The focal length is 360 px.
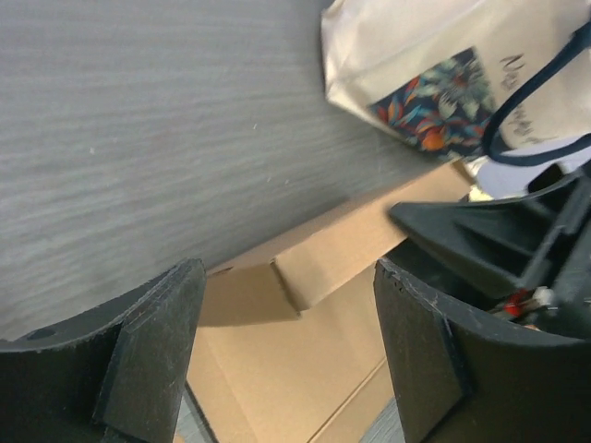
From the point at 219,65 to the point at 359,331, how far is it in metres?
0.30

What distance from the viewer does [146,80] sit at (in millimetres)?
305

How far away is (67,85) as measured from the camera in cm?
26.5

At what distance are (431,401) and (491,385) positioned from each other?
0.03 m

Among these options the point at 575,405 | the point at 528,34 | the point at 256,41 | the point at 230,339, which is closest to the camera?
the point at 575,405

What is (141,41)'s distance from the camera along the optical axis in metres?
0.31

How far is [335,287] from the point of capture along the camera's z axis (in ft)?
0.58

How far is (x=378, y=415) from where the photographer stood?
346 mm

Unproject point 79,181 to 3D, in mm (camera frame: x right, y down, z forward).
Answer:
(-151, -29, 251)

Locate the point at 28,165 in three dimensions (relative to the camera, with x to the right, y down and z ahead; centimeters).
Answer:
(-17.6, -3.8, 23.5)

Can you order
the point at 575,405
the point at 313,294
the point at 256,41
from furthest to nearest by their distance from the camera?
the point at 256,41
the point at 313,294
the point at 575,405

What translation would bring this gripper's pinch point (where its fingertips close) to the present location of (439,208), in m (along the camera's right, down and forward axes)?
(0.090, -0.028, 0.070)

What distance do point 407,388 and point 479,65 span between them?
0.39m

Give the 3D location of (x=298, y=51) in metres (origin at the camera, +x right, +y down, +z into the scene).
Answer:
(0.003, -0.211, 0.442)

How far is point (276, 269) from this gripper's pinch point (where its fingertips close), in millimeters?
20

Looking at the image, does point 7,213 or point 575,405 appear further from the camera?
point 7,213

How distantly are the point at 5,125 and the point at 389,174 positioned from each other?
0.40 m

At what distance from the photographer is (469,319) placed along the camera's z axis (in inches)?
3.32

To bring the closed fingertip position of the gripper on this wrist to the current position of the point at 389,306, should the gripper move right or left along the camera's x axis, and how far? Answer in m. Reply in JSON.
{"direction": "right", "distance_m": 0.036}

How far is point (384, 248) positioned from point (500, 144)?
0.31 m

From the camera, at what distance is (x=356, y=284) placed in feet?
1.25

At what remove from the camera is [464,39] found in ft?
1.23

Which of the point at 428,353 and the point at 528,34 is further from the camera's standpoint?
the point at 528,34

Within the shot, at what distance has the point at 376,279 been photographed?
0.483 ft

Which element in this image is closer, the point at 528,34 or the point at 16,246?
the point at 16,246

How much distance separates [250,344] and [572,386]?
26.3cm

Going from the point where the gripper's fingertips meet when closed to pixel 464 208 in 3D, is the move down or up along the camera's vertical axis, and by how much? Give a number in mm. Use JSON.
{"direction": "up", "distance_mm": 28}
